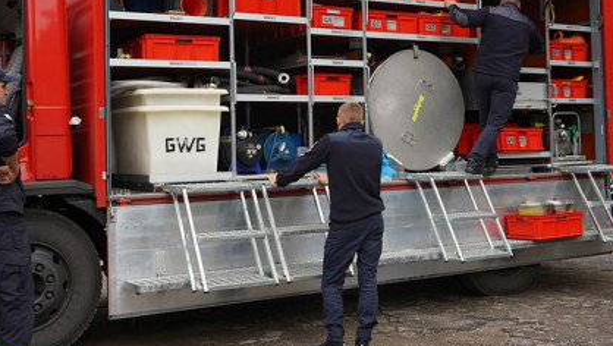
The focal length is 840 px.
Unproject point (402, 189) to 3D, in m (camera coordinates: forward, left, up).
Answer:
(7.39, -0.84, -0.15)

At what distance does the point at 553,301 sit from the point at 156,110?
14.3ft

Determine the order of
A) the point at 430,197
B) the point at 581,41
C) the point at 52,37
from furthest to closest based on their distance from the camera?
the point at 581,41 > the point at 430,197 > the point at 52,37

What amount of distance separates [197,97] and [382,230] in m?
1.72

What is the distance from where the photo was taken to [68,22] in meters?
6.52

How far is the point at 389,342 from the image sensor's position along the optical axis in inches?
258

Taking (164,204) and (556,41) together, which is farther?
(556,41)

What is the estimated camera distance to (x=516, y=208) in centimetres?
813

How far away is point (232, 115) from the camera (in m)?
6.84

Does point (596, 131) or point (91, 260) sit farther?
point (596, 131)

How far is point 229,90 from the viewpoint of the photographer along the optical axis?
6815 mm

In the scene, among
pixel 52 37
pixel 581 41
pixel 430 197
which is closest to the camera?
pixel 52 37

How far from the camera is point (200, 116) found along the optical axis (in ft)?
21.2

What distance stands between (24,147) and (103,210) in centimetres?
71

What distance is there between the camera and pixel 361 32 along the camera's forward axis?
7604 millimetres

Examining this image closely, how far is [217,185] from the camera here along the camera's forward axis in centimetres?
624

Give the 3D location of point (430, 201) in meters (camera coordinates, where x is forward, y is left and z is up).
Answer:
(7.57, -1.12, -0.26)

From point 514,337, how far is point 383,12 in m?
3.21

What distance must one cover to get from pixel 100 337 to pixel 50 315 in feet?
2.98

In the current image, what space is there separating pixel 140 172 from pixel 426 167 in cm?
297

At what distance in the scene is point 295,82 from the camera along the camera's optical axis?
24.6 ft

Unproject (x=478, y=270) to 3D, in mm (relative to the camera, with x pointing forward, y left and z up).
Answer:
(7886, -1615, -913)

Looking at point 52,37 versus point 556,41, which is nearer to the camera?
point 52,37
